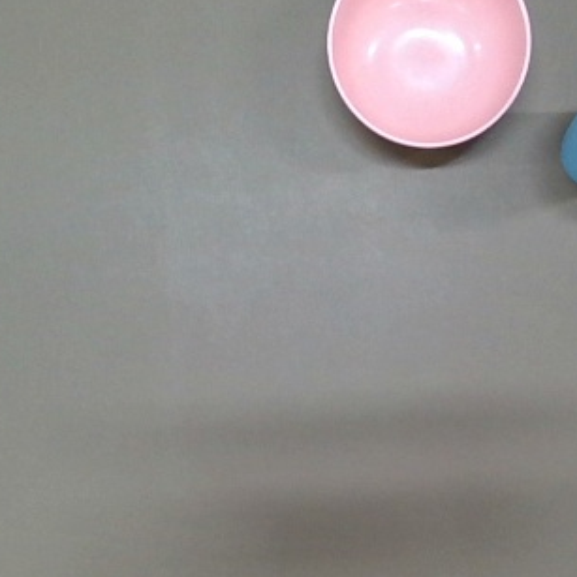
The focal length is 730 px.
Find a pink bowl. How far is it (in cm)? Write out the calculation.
Position in the image: (427, 44)
Opposite edges: (327, 43), (530, 43)
Apparent size = 530 - 327 = 203 px
Physical size ~ 13.6 cm
Distance = focal length * physical size / apparent size = 730 * 13.6 / 203 = 48.9 cm
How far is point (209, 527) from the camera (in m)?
0.569
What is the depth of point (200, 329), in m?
0.553
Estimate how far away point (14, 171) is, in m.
0.542
